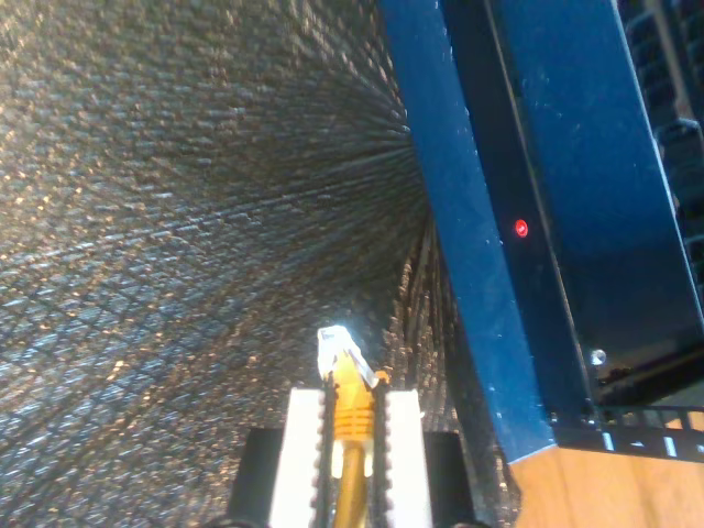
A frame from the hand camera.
If you measured straight from point <138, 279> to the red light at <519, 228> with a ruler, what would you get?
a. 5 cm
b. 25 cm
c. 12 cm
b
What's the distance to point <558, 133> from the camera position?
a. 89 cm
b. 50 cm
c. 160 cm
d. 287 cm
b
If you measured straight from point <616, 358> to point <685, 78> with a ruler, what would you get?
a. 24 cm
b. 14 cm
a
Which one is deeper in the image, point <616, 358> or point <283, 23>?
a. point <283, 23>
b. point <616, 358>
b
closer one? the red light at <519, 228> / point <392, 380>
a. the red light at <519, 228>
b. point <392, 380>
b
I want to know how far point <384, 334> is from the camera.
a. 323 cm
b. 156 cm
c. 37 cm
d. 76 cm
c
